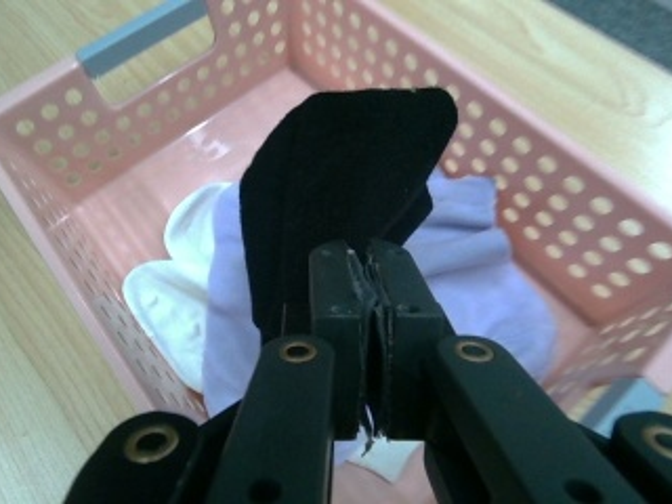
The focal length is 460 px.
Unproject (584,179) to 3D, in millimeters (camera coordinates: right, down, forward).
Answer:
(111, -32, 207)

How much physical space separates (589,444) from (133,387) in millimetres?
153

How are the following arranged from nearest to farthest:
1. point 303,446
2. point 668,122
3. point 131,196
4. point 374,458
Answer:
point 303,446, point 374,458, point 131,196, point 668,122

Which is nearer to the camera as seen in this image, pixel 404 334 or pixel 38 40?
pixel 404 334

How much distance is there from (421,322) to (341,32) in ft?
0.82

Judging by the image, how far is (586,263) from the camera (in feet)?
0.77

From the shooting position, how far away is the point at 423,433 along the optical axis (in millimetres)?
80

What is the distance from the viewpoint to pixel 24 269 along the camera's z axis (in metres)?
0.28

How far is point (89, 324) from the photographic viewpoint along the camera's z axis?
17.4cm

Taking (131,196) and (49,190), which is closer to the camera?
(49,190)

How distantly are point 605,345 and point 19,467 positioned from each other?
0.978 feet

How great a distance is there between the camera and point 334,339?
78 millimetres

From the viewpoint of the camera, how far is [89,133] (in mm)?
263

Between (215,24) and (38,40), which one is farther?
(38,40)

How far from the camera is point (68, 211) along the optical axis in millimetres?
282

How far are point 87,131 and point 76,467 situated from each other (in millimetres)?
186

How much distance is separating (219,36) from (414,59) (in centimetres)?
12.4

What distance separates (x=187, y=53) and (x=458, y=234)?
9.92 inches

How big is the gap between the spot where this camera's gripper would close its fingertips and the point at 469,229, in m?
0.15

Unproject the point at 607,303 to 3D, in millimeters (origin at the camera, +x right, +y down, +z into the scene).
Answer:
(140, 27, 241)

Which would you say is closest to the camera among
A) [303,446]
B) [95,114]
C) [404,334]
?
[303,446]

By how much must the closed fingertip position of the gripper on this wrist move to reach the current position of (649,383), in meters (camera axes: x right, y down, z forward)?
(0.106, 0.040, 0.051)

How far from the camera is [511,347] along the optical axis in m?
0.24

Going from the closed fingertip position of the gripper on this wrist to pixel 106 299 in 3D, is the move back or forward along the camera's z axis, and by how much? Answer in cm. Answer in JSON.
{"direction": "forward", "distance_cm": 9.3}

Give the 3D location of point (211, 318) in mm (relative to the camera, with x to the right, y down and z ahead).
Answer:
(-67, 35, 242)

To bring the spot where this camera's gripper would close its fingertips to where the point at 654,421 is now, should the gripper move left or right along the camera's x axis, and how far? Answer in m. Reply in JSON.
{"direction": "right", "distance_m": 0.036}

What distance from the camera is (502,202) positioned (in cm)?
25.6
